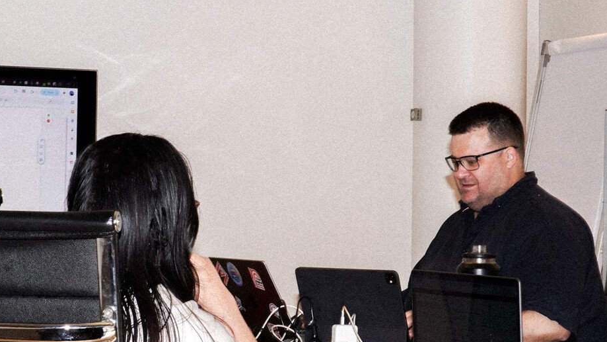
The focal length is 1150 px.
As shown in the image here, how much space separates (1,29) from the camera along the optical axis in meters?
5.17

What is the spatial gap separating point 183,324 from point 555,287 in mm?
1623

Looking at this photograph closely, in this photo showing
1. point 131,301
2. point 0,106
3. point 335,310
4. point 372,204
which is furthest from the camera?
point 372,204

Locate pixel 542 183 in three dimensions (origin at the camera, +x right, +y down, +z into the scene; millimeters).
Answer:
(1177, 64, 5715)

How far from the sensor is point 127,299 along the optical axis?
1.75 m

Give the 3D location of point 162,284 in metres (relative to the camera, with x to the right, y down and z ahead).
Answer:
(-0.23, 0.18, 1.83)

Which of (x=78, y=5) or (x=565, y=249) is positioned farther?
(x=78, y=5)

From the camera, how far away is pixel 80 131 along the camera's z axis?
5.12 m

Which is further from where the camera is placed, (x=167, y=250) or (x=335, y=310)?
(x=335, y=310)

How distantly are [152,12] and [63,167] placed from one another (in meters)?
0.90

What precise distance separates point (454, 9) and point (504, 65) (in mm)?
376

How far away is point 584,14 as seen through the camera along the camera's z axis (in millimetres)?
5699

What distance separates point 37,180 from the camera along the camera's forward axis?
16.5 feet

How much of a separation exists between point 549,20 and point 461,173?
2694mm

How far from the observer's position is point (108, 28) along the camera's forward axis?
538 cm

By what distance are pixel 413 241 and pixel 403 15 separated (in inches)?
45.9

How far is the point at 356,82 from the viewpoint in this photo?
589 cm

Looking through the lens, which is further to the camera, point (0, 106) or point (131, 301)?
point (0, 106)

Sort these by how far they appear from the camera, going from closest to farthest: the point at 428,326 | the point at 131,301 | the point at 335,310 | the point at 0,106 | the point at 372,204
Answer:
1. the point at 131,301
2. the point at 428,326
3. the point at 335,310
4. the point at 0,106
5. the point at 372,204

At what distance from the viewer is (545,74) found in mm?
5803

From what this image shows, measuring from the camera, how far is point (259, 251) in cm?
565

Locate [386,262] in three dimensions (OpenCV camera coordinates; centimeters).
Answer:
(43, 48, 596)

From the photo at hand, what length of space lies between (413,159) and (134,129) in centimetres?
147
